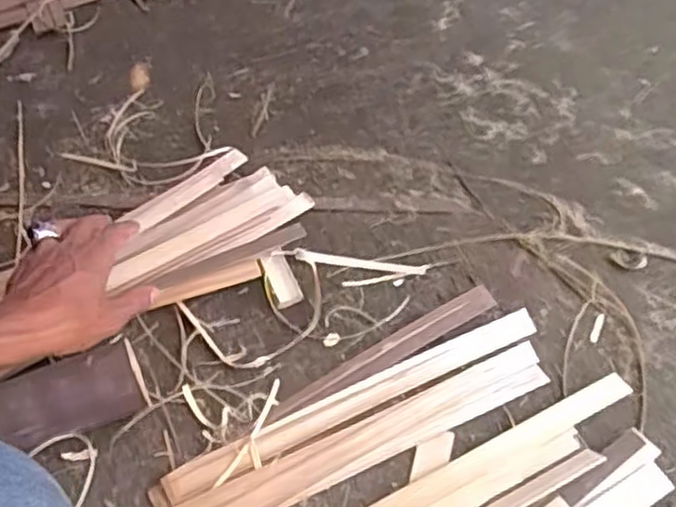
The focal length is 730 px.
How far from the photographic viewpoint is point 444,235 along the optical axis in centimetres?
72.2

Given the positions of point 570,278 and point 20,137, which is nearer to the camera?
point 570,278

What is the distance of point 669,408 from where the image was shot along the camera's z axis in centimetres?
60.4

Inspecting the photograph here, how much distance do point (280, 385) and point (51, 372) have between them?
0.19 m

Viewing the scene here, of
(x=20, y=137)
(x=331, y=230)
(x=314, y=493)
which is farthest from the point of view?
(x=20, y=137)

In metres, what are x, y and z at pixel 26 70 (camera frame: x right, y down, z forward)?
(-0.377, -0.221, 0.875)

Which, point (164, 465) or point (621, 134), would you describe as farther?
point (621, 134)

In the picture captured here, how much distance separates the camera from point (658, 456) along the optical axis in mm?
577

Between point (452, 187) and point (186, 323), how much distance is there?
303 mm

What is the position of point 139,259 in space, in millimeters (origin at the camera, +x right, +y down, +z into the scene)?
(-187, 5, 682)

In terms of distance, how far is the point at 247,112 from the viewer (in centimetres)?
83.1

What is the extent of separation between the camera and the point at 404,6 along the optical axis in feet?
3.00

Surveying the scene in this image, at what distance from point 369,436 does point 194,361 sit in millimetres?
169

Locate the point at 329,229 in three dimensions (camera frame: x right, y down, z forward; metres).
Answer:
(-0.009, -0.024, 0.727)

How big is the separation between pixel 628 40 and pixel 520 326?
0.41 meters

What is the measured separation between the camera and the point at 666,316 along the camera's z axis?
0.66 meters

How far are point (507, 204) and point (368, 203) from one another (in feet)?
0.46

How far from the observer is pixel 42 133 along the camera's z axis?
818 millimetres

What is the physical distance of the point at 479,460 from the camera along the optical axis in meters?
0.58

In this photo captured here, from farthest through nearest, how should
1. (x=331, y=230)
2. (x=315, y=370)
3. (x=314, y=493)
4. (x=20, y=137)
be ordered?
(x=20, y=137), (x=331, y=230), (x=315, y=370), (x=314, y=493)

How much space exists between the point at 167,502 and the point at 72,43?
23.83 inches

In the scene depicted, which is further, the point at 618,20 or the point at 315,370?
the point at 618,20

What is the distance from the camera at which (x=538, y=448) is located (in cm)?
58.2
